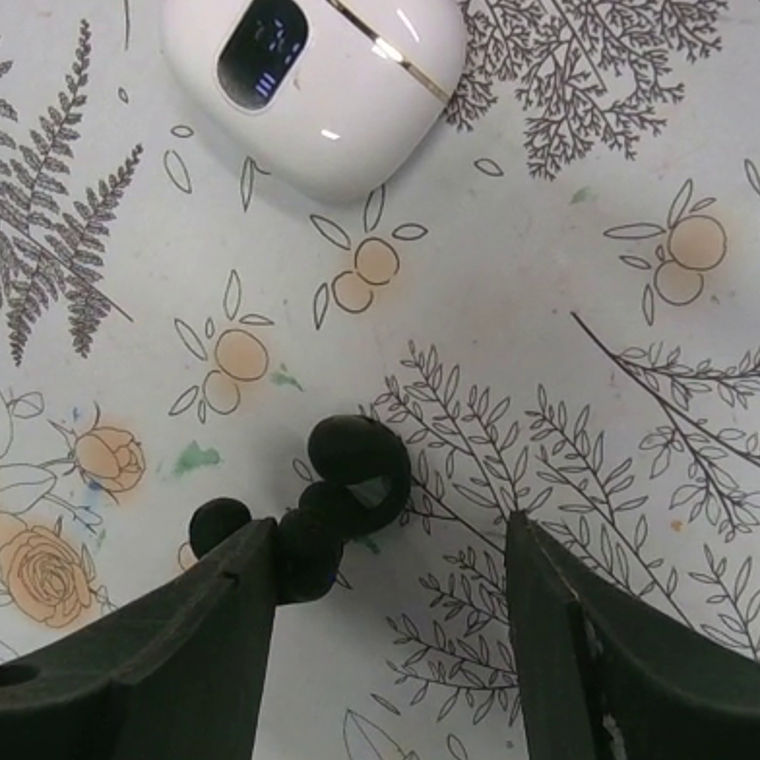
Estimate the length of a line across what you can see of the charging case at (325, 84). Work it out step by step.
Physical size ≈ 4.9 cm
Edge pixels: (183, 84), (456, 84)
Size in pixels = 456 - 183 = 273 px
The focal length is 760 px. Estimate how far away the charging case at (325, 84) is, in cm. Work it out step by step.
Depth = focal length × physical size / size in pixels = 760 × 4.9 / 273 = 13.6 cm
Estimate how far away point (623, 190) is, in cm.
13.9
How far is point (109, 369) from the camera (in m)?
0.177
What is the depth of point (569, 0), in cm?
13.5
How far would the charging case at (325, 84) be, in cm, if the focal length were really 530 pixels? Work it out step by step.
Depth = focal length × physical size / size in pixels = 530 × 4.9 / 273 = 9.5 cm
